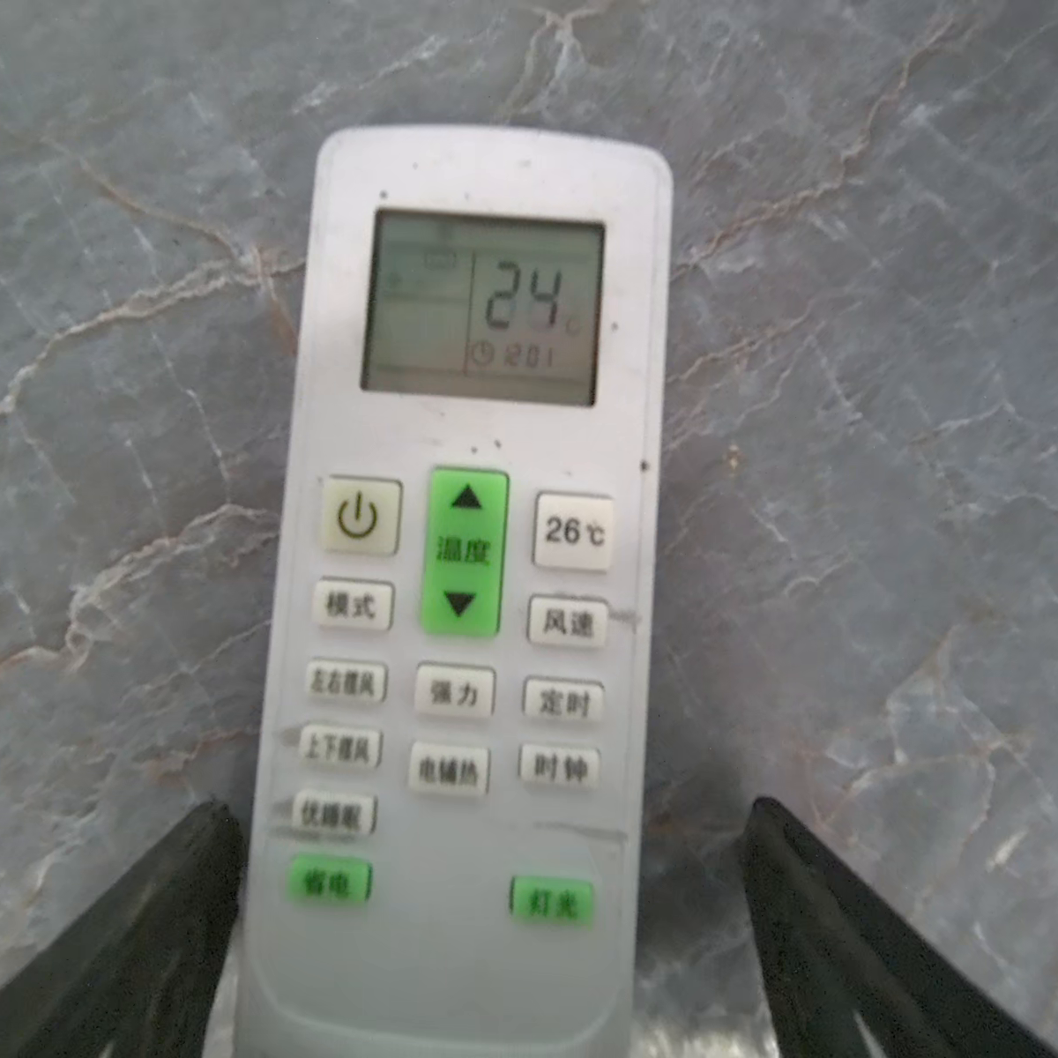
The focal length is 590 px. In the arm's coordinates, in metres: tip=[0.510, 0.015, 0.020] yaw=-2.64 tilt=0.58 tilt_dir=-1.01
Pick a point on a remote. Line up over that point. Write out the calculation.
Remote: at (442, 879)
Where the gripper would land: (482, 844)
Gap right in the image ≈ -0.005 m
Gap up in the image ≈ 0.002 m
Image right, in the arm's axes = (cos(yaw), sin(yaw)) = (cos(-2.64), sin(-2.64)) = (-0.877, -0.481)
Image up, in the arm's axes = (-sin(yaw), cos(yaw)) = (0.481, -0.877)
Move = gap right × image right + gap up × image up = -0.005 × (-0.877, -0.481) + 0.002 × (0.481, -0.877) = (0.005, 0.001) m
New position = tip + move = (0.510, 0.015) + (0.005, 0.001) = (0.515, 0.016) m
Length of the move = √(0.005² + 0.001²) = 0.005 m
Lined up already (within 0.02 m)? 0.005 < 0.02, so yes
